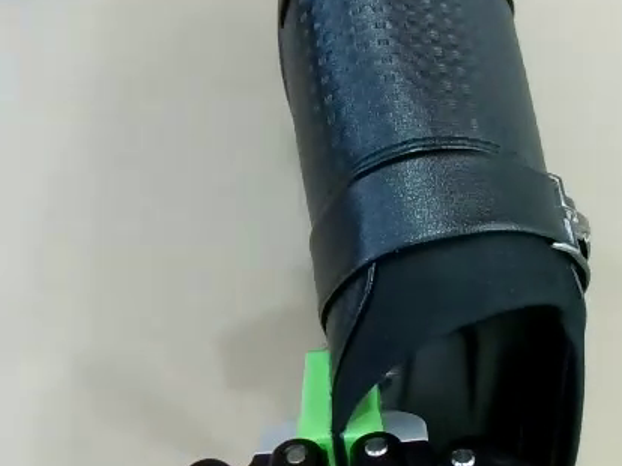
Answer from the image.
Q1. Could you estimate how far the point at <102, 169> is from the camera?
A1. around 9.8 inches

Q2. Estimate the camera's range to the point at <102, 92>.
A2. around 9.7 inches

Q3. Which object has the greater depth, the point at <254, 184> or the point at <379, 54>?
A3. the point at <254, 184>

Q4. Would the point at <452, 60> be farther from the viewpoint than the point at <167, 62>? Yes or no?
A4. no

Q5. How far away does the point at <397, 346> sit from the point where this was shot?
A5. around 4.4 inches

